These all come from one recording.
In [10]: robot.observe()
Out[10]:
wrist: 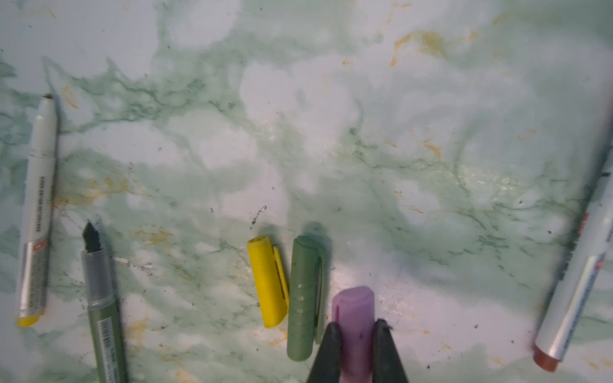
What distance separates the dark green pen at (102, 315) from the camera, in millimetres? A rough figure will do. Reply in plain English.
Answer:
The camera sees the dark green pen at (102, 315) at a depth of 167 mm.
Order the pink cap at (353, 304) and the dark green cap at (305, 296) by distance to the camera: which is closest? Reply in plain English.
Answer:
Looking at the pink cap at (353, 304) and the dark green cap at (305, 296), the camera sits closer to the pink cap.
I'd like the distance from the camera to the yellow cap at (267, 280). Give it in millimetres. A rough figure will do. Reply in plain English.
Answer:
In camera coordinates, the yellow cap at (267, 280) has a depth of 131 mm.
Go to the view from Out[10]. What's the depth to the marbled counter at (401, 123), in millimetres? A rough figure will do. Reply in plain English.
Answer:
Relative to the camera, the marbled counter at (401, 123) sits at a depth of 109 mm.
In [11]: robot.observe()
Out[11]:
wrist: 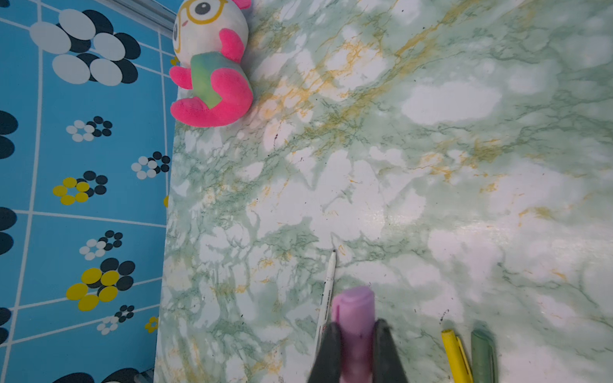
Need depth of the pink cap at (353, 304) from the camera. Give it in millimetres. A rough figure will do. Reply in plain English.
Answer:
Measured from the camera, the pink cap at (353, 304) is 86 mm away.
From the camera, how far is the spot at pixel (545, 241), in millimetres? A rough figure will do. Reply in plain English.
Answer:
The spot at pixel (545, 241) lies at roughly 159 mm from the camera.
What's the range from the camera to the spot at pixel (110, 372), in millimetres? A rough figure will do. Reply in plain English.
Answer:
The spot at pixel (110, 372) has a depth from the camera of 607 mm.
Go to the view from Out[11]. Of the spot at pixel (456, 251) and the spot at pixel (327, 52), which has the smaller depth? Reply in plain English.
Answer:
In the depth comparison of the spot at pixel (456, 251) and the spot at pixel (327, 52), the closer one is the spot at pixel (456, 251).
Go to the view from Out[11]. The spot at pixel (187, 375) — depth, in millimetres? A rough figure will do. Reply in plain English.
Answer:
The camera sees the spot at pixel (187, 375) at a depth of 490 mm.
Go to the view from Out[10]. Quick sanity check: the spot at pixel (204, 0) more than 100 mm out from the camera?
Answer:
Yes.
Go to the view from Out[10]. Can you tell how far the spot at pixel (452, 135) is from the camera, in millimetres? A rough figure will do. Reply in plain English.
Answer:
The camera depth at the spot at pixel (452, 135) is 103 mm.
